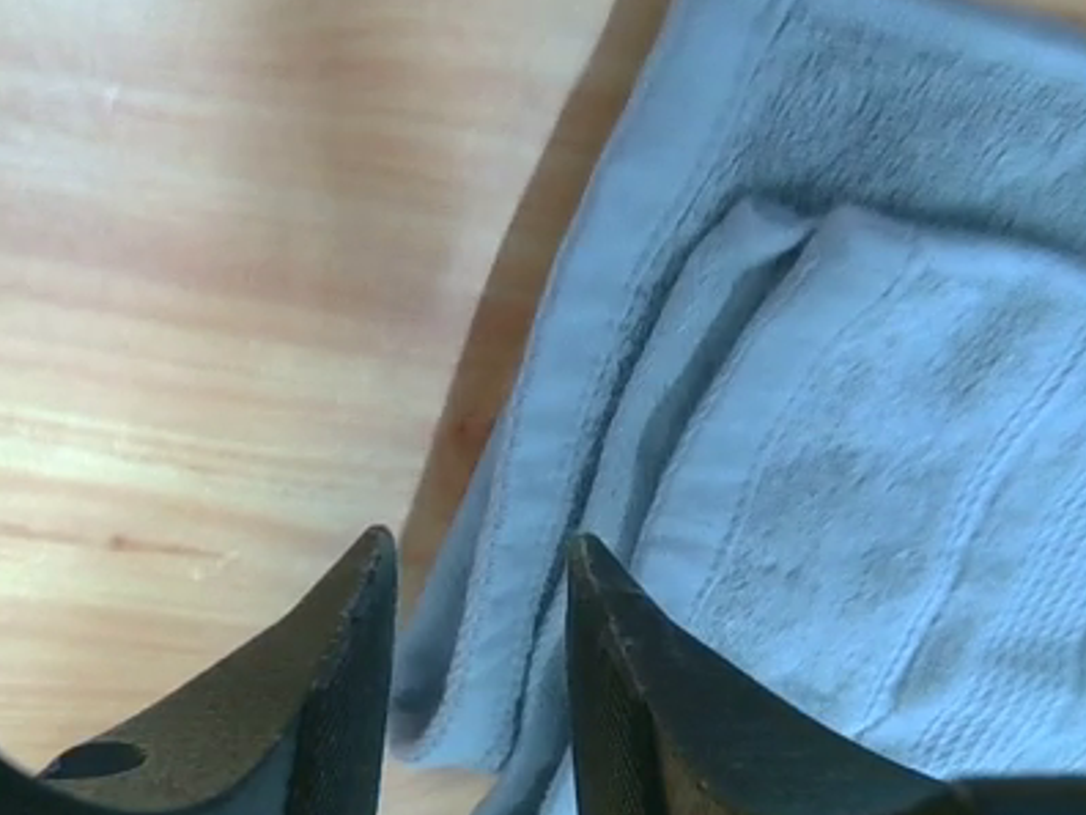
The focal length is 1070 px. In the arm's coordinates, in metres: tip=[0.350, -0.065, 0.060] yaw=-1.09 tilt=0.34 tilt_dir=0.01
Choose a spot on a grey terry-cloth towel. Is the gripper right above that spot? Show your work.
Grey terry-cloth towel: at (807, 89)
Where the gripper would land: (436, 380)
Gap right in the image ≈ 0.055 m
Gap up in the image ≈ 0.052 m
Image right, in the arm's axes = (cos(yaw), sin(yaw)) = (cos(-1.09), sin(-1.09)) = (0.462, -0.887)
Image up, in the arm's axes = (-sin(yaw), cos(yaw)) = (0.887, 0.462)
Move = gap right × image right + gap up × image up = 0.055 × (0.462, -0.887) + 0.052 × (0.887, 0.462) = (0.072, -0.025) m
New position = tip + move = (0.350, -0.065) + (0.072, -0.025) = (0.422, -0.090) m
Length of the move = √(0.072² + (-0.025)²) = 0.076 m
Lined up (within 0.02 m)? 0.076 ≥ 0.02, so no
